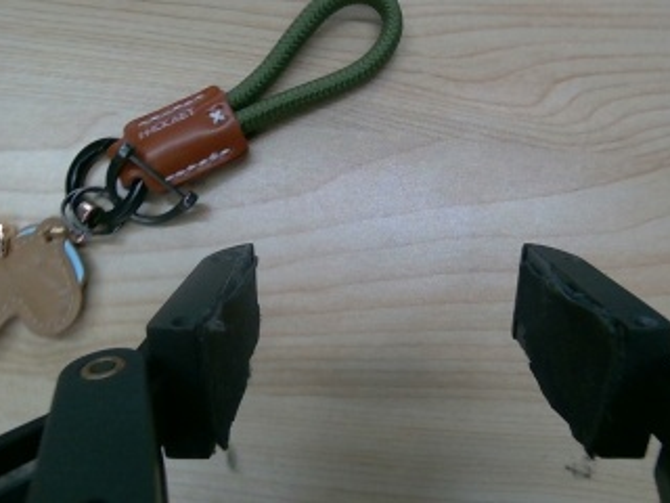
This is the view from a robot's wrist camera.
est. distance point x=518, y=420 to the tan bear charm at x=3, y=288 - 163 mm
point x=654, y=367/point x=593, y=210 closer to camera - point x=654, y=367
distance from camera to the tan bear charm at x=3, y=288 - 139 mm
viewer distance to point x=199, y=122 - 138 mm
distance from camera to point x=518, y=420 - 141 mm
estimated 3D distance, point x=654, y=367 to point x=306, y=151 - 113 mm
